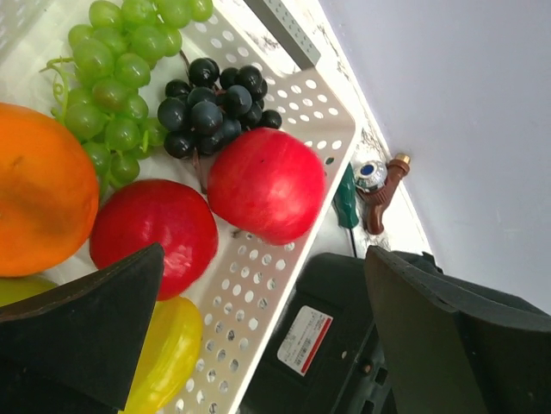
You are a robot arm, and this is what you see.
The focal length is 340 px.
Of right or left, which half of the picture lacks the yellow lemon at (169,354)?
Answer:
right
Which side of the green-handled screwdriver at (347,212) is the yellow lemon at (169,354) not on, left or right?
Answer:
right
